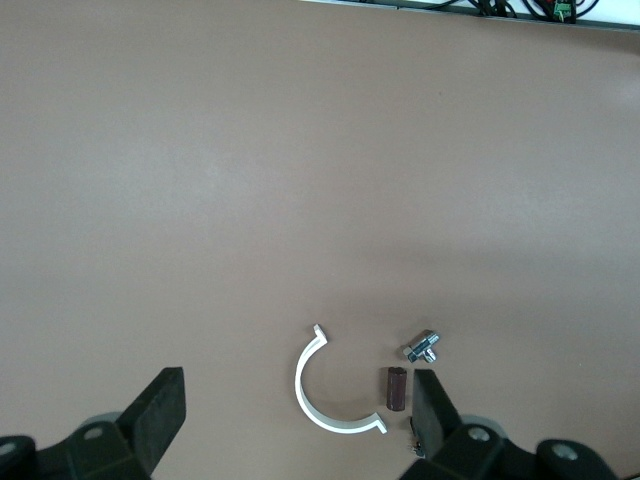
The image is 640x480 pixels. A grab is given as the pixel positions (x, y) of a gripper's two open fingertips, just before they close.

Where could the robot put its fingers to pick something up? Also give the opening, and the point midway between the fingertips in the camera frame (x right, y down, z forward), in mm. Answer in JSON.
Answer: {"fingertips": [[413, 334], [434, 363]], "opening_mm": 59, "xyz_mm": [159, 166, 610]}

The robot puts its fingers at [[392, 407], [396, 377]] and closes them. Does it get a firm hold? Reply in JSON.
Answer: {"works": false, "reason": "finger_hits_object"}

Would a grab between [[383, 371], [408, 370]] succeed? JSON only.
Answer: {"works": true}

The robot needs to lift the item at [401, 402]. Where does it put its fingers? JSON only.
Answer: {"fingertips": [[379, 386], [409, 387]]}

